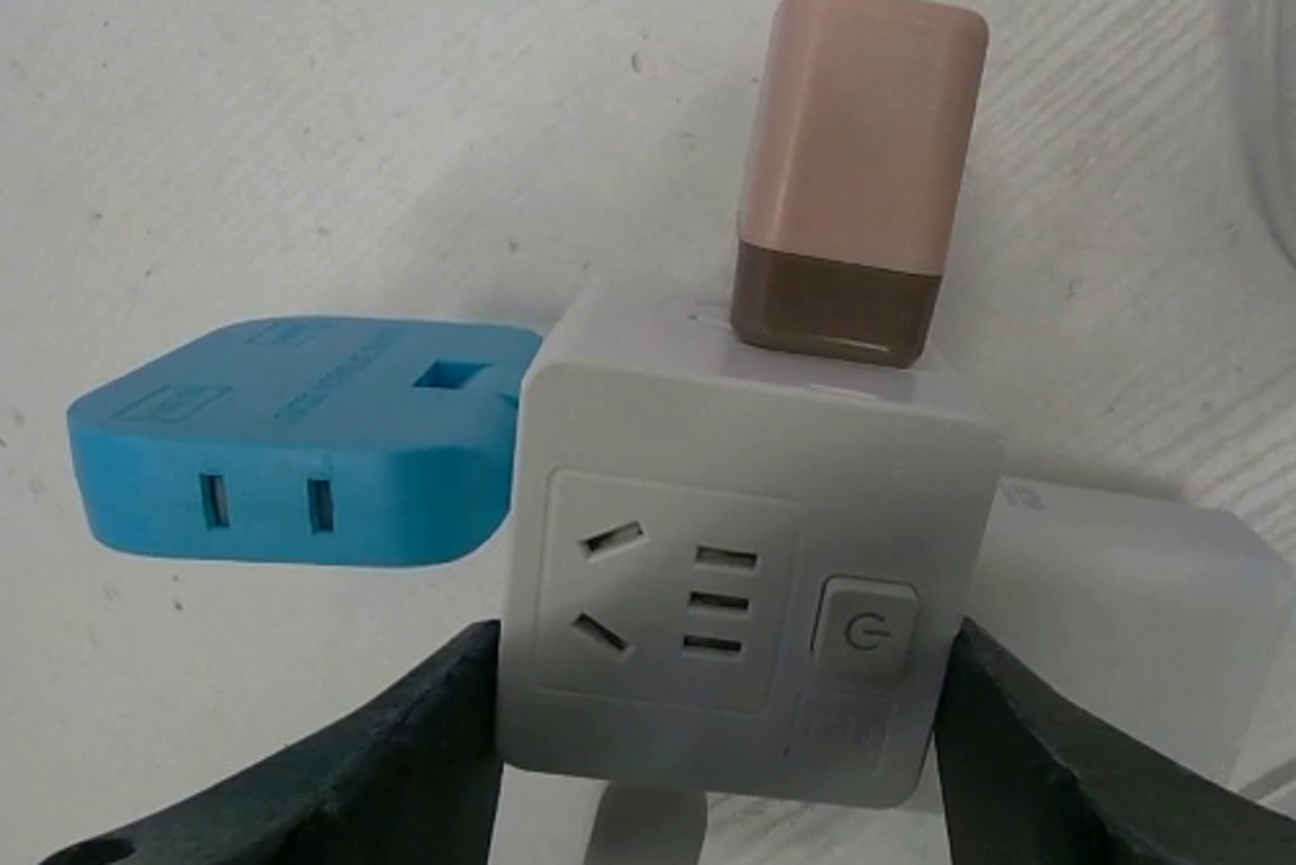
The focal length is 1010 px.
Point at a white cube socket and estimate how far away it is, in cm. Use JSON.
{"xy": [731, 590], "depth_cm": 12.6}
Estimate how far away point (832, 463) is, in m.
0.121
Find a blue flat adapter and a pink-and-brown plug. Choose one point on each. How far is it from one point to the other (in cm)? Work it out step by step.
Blue flat adapter: pixel (290, 437), depth: about 12.4 cm
Pink-and-brown plug: pixel (860, 163), depth: about 12.2 cm
Gap in the image plane: about 7.8 cm
Depth gap = 12.4 - 12.2 = 0.2 cm
Distance = sqrt(gap in the image plane^2 + depth gap^2) = sqrt(7.8^2 + 0.2^2) = 7.8 cm
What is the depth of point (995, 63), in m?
0.186
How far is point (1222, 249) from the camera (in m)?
0.183
